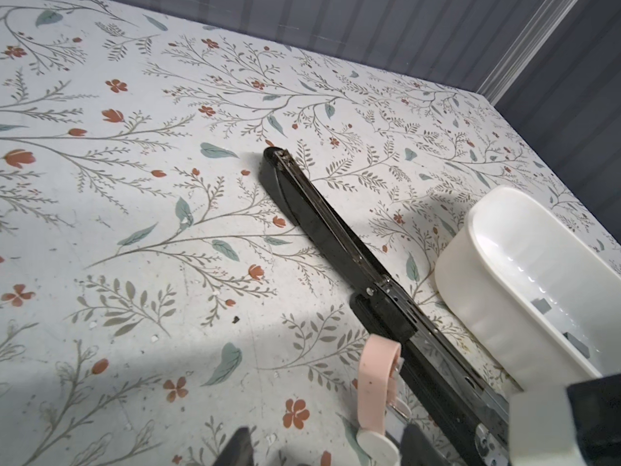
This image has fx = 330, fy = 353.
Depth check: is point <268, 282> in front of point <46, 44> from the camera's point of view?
yes
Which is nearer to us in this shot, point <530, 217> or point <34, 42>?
point <34, 42>
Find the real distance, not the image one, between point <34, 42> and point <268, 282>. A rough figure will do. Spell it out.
twenty-eight centimetres
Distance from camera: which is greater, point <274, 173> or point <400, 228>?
point <400, 228>
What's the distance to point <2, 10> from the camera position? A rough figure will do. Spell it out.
thirty-one centimetres
